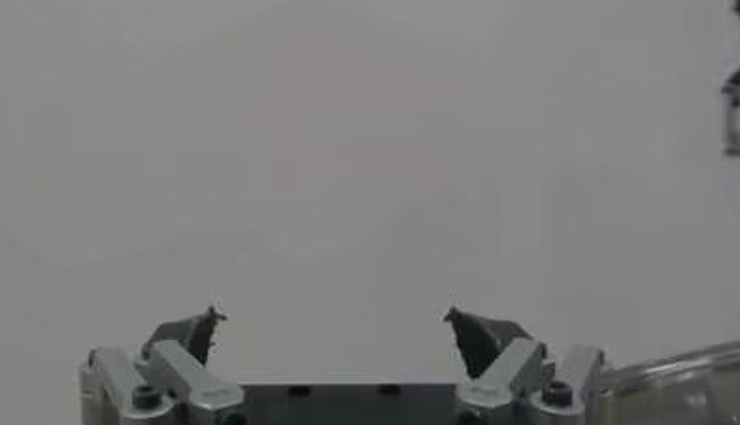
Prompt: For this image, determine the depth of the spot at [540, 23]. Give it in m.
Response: Around 0.67 m.

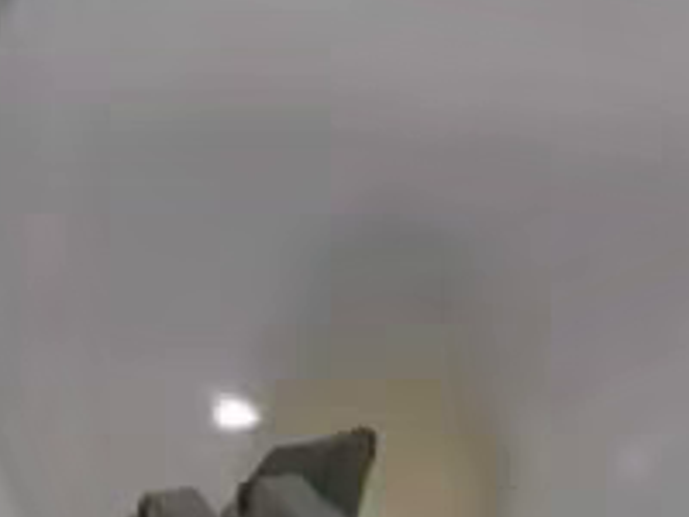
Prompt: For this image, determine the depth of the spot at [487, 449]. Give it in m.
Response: Around 0.36 m.

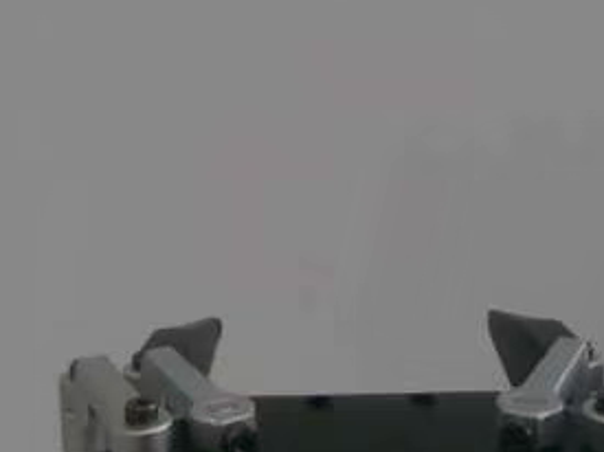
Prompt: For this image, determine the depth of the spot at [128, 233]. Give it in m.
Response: Around 0.44 m.

